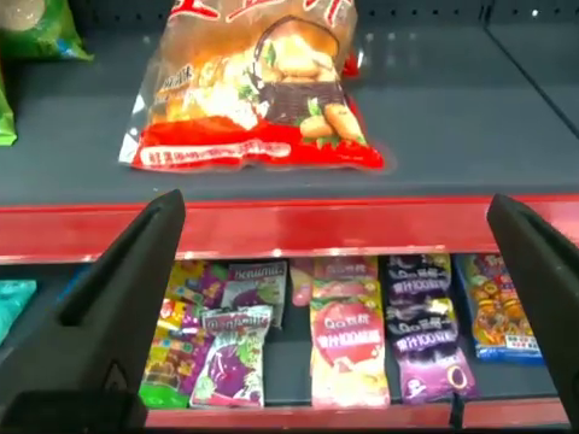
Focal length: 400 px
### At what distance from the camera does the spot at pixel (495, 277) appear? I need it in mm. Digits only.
635

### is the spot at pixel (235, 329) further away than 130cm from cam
nope

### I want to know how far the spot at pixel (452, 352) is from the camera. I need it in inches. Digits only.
22.5

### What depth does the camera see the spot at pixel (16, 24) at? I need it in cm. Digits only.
39.2

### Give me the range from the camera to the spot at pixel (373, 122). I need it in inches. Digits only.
12.3

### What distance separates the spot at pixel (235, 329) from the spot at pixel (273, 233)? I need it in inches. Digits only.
14.9

